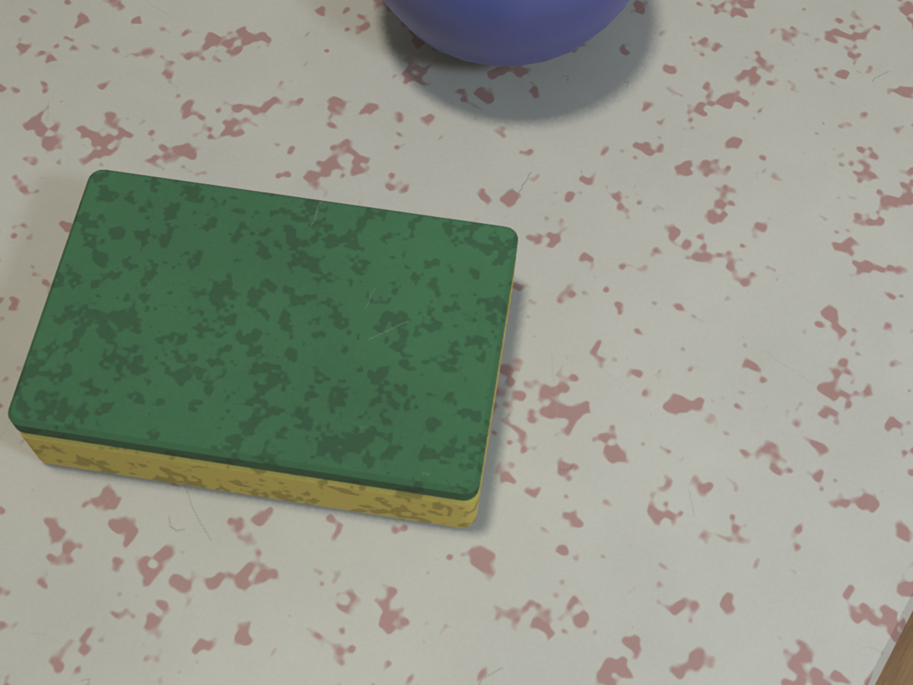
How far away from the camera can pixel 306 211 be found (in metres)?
0.282

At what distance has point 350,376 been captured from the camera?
10.38 inches

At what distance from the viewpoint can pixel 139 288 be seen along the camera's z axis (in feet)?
0.893

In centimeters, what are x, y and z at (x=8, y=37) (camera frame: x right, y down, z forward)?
(-11.7, -8.0, 33.3)

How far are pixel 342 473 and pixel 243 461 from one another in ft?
0.067

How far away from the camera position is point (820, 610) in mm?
268

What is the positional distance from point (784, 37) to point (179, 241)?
17.0cm

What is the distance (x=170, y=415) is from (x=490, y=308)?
0.070 meters

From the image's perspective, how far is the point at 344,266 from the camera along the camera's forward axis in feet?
0.903

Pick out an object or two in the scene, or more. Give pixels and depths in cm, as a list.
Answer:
- sponge (271, 347): 26.6 cm

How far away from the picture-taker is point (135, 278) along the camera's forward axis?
0.273 metres

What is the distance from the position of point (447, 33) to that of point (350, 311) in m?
0.073

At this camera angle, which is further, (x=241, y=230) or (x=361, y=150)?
(x=361, y=150)

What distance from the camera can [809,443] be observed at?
28.5cm

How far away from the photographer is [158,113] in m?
0.323

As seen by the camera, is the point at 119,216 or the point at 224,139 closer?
the point at 119,216

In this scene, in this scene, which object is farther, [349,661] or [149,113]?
[149,113]

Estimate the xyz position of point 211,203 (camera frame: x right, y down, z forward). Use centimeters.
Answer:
(-5.4, -3.1, 28.2)
